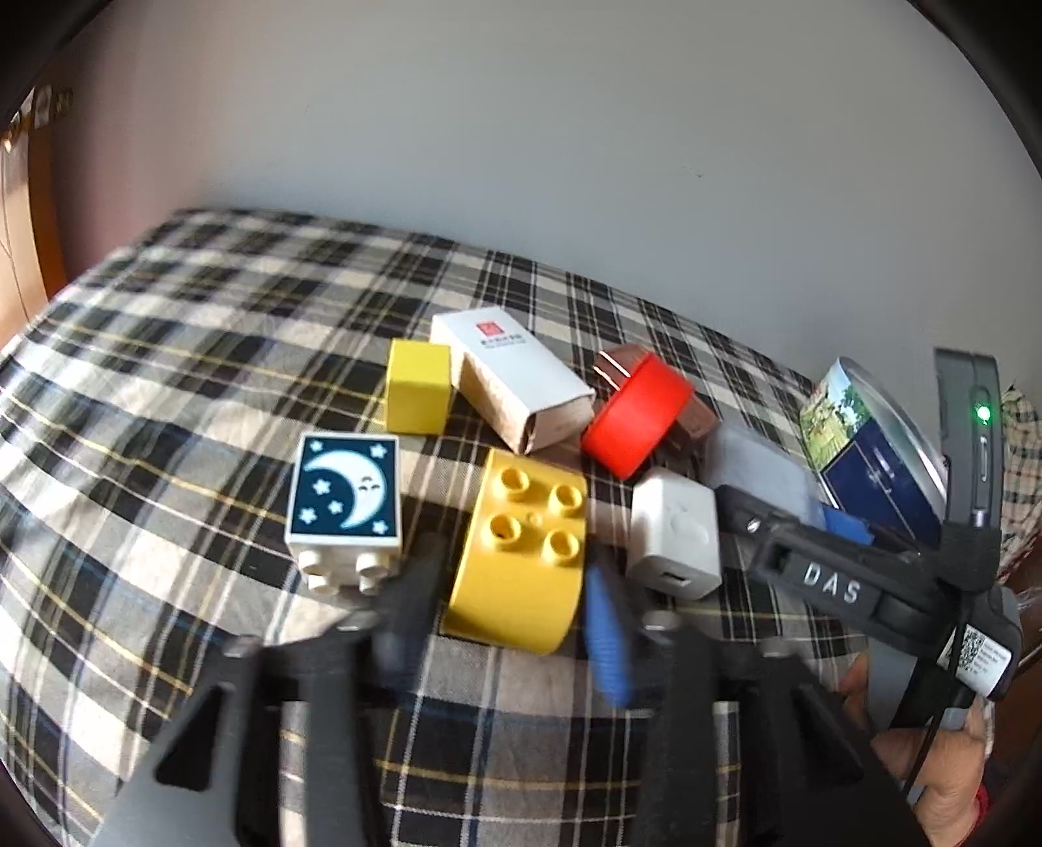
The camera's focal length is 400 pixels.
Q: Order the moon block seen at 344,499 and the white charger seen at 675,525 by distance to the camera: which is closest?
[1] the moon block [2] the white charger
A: [1]
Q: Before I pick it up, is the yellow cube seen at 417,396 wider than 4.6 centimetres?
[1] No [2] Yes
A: [1]
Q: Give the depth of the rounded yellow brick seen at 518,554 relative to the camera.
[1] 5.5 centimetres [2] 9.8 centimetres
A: [2]
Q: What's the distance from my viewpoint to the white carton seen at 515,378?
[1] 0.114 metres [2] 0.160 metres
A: [2]
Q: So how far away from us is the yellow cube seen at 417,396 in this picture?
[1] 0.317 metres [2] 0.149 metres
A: [2]
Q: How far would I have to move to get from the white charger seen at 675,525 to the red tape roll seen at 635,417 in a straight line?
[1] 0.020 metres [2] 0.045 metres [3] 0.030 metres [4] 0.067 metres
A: [2]
